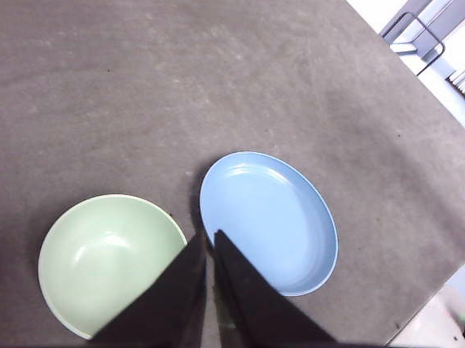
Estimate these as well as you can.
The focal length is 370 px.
Query: How far should the hand move laterally to line up with the green bowl at pixel (110, 262)? Report lengths in inches.
Result: 4.2 in to the left
Query: Should the hand be moved left or right to match up with the blue plate at pixel (269, 219)?
Result: Right
Query: how far forward along the approach axis is the blue plate at pixel (269, 219) relative to the finger tips
Report lengths in inches.
Result: Around 13.0 in
Query: Figure out if the end effector must move up or down in its own image frame to point at the green bowl at pixel (110, 262).
Result: Down
